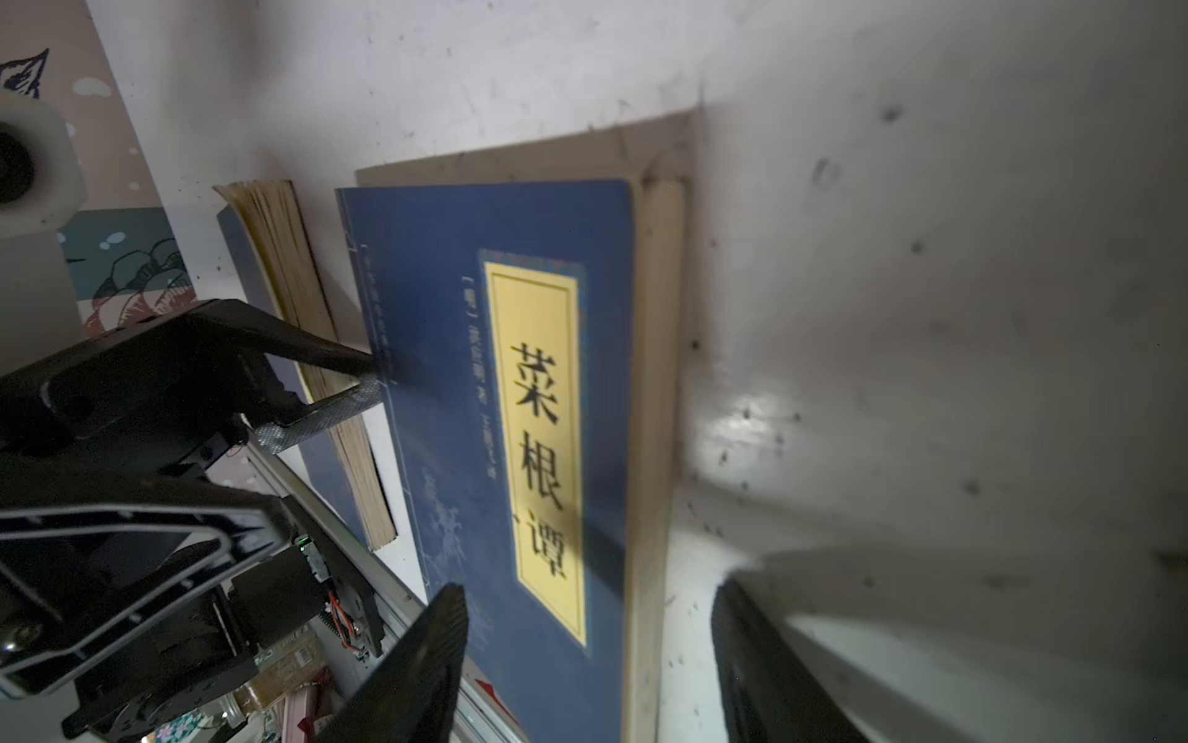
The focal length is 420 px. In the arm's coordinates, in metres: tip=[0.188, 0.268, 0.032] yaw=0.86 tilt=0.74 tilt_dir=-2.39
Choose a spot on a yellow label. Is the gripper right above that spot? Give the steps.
Yellow label: at (534, 298)
Spot straight below the gripper: (601, 589)
Gap right in the image ≈ -0.020 m
Gap up in the image ≈ 0.061 m
Image right, in the arm's axes = (cos(yaw), sin(yaw)) = (cos(0.86), sin(0.86)) = (0.652, 0.758)
Image up, in the arm's axes = (-sin(yaw), cos(yaw)) = (-0.758, 0.652)
Move = gap right × image right + gap up × image up = -0.020 × (0.652, 0.758) + 0.061 × (-0.758, 0.652) = (-0.059, 0.025) m
Goal = tip + move = (0.188, 0.268) + (-0.059, 0.025) = (0.129, 0.293) m
Length of the move = √((-0.059)² + 0.025²) = 0.064 m
Lined up (within 0.02 m)? 0.064 ≥ 0.02, so no
